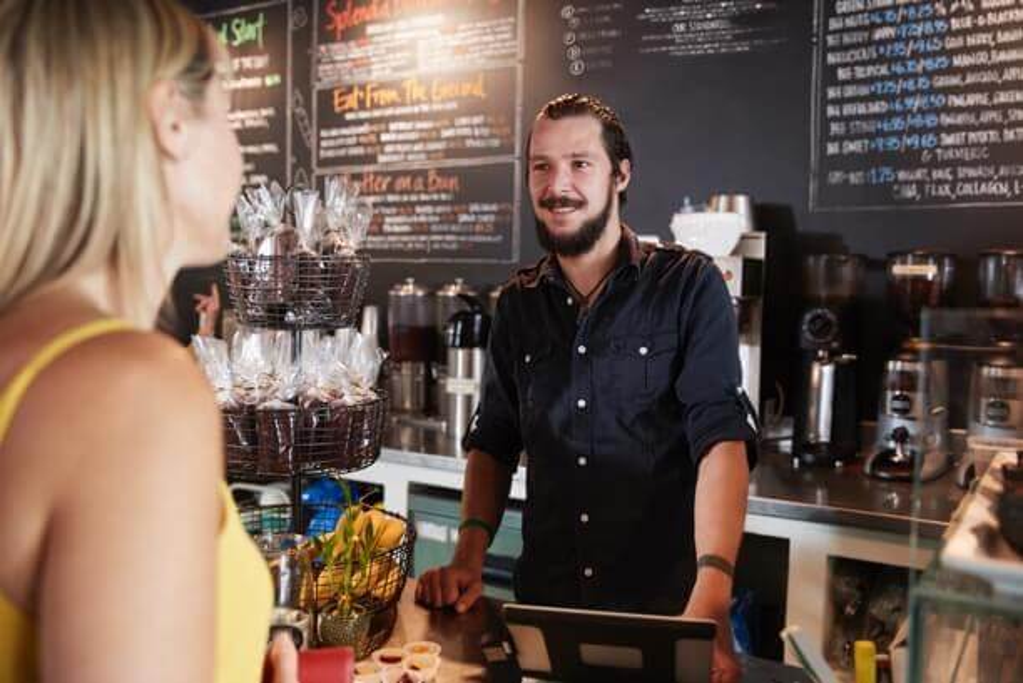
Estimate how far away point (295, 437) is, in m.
1.348
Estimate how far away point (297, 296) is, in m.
1.394
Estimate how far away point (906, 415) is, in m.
2.482
